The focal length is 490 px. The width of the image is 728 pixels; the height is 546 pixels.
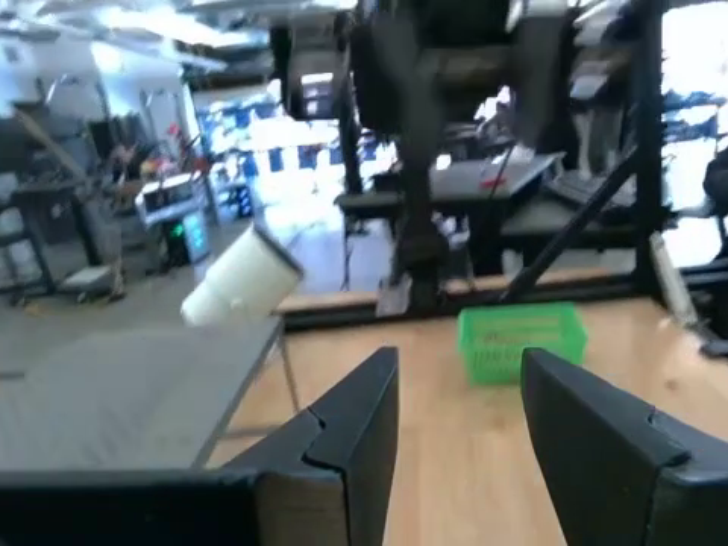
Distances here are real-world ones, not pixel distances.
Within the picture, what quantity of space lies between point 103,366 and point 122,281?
14.904 feet

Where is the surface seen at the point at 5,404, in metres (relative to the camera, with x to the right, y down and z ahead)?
(-0.285, 0.105, 0.422)

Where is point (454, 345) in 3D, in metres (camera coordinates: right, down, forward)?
(0.132, 0.104, 0.703)

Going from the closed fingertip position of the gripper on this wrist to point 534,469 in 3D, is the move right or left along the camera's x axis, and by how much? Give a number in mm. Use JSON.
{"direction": "right", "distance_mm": 135}

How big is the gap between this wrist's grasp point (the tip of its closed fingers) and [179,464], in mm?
254

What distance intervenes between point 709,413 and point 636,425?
515 millimetres

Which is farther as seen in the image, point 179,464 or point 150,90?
point 150,90

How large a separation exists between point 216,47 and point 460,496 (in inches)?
201.29

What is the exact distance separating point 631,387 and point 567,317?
0.123 m

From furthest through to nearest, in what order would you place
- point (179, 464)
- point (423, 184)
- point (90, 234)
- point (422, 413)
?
point (90, 234) > point (423, 184) > point (422, 413) > point (179, 464)

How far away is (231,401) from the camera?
1.215 ft

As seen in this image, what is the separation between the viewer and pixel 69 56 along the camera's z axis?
184.18 inches

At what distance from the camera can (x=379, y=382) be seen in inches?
3.35

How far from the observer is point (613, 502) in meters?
0.064

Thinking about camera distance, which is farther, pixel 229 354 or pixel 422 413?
pixel 422 413

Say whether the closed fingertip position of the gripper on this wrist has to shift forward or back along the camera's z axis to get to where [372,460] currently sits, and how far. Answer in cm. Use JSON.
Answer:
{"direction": "back", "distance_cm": 3.3}

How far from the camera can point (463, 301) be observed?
2.682ft

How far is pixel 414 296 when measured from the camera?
2.724ft

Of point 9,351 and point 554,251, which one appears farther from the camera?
point 9,351

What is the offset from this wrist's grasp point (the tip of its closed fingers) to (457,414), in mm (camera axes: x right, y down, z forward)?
(83, 137, 429)

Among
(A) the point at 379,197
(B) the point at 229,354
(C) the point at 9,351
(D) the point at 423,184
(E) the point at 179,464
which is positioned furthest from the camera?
(C) the point at 9,351

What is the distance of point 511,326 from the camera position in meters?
0.659

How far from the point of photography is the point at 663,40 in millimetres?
631

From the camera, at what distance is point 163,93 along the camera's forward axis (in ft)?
15.923

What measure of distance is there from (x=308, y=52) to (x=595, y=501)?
0.814ft

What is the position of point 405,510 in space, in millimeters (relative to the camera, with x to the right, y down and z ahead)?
(37, 205, 419)
